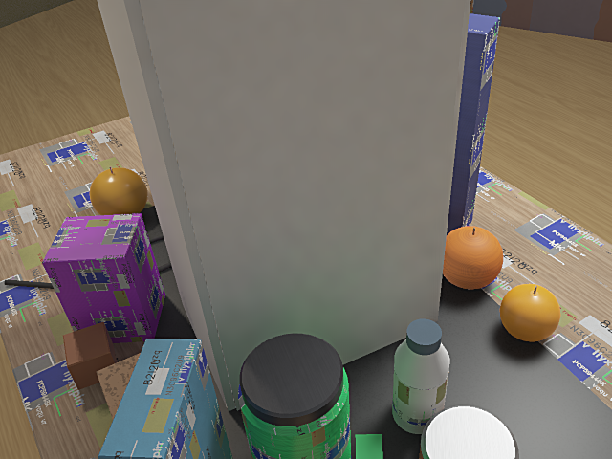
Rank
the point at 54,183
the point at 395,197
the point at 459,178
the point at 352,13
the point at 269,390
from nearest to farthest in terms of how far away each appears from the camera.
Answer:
the point at 352,13
the point at 269,390
the point at 395,197
the point at 459,178
the point at 54,183

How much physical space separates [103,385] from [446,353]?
0.32 meters

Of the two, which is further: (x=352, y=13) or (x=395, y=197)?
(x=395, y=197)

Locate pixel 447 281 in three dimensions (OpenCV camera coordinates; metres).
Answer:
(0.173, 0.064, 0.719)

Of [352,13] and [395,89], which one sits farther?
[395,89]

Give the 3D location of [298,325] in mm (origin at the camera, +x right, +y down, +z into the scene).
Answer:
(-7, 91, 566)

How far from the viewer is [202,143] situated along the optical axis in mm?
417

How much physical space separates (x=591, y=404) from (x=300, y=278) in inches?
12.46

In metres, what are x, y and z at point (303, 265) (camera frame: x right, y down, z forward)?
(-0.002, 0.032, 0.524)

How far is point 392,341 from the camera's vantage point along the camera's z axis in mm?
648

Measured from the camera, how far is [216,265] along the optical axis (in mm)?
483

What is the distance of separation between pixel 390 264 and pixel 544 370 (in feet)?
0.67

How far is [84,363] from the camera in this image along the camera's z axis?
0.62 m

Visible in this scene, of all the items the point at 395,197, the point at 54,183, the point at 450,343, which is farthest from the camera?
the point at 54,183

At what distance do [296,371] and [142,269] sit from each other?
270 millimetres

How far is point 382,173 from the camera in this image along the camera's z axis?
1.650 ft

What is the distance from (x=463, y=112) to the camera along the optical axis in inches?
26.05

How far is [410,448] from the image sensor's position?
0.55 m

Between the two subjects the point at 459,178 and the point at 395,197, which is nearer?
the point at 395,197

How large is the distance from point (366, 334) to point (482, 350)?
0.425ft

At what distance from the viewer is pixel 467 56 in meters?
0.62

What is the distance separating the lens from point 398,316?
62.6cm

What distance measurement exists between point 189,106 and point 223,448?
277 mm
